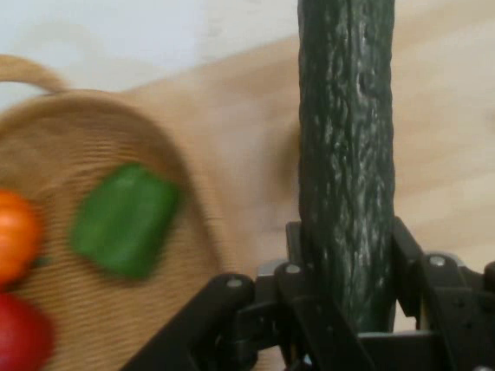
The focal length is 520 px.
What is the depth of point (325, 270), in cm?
15.5
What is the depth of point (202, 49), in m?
0.46
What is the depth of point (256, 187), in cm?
42.1
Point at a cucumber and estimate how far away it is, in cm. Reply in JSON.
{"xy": [348, 128], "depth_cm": 15.9}
